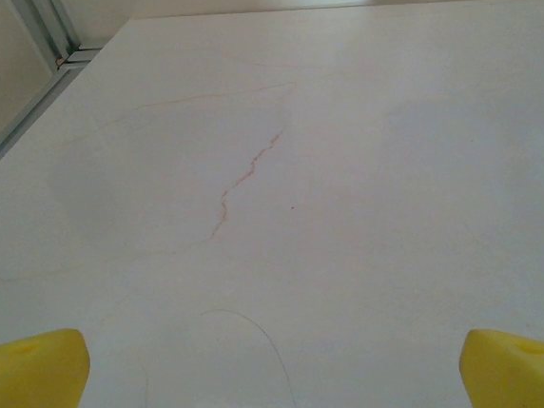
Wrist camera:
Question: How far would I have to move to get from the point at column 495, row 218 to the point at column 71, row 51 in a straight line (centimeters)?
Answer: 49.1 cm.

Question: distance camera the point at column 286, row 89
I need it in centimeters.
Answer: 30.0 cm.

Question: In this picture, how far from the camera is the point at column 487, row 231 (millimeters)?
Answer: 189 mm.

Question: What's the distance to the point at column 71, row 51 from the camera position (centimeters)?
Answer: 45.8 cm.

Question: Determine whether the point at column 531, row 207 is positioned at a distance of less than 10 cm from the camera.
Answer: Nope.

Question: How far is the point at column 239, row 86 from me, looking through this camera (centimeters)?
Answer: 31.1 cm.

